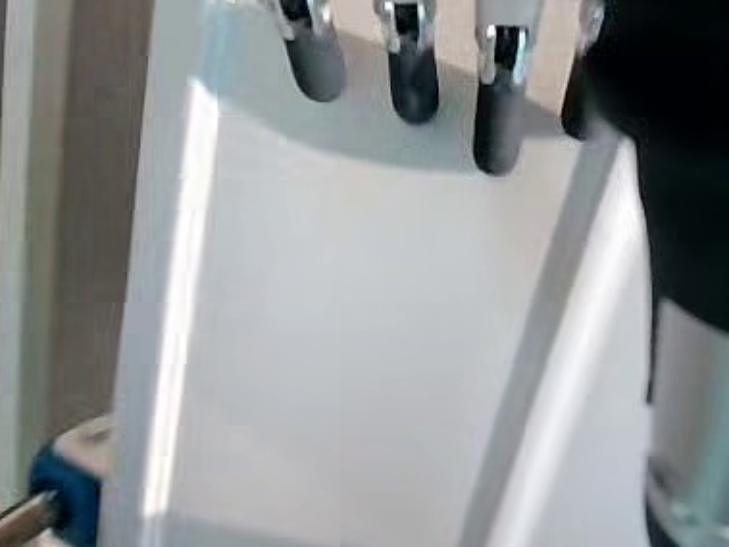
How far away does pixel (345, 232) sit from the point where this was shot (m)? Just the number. 0.203
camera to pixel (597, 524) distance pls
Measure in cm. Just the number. 18.2
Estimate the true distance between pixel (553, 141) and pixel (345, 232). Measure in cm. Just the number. 7.4
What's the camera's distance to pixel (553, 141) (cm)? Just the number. 16.5
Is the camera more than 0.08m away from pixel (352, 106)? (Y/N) Y.
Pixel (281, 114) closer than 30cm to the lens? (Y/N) Y.
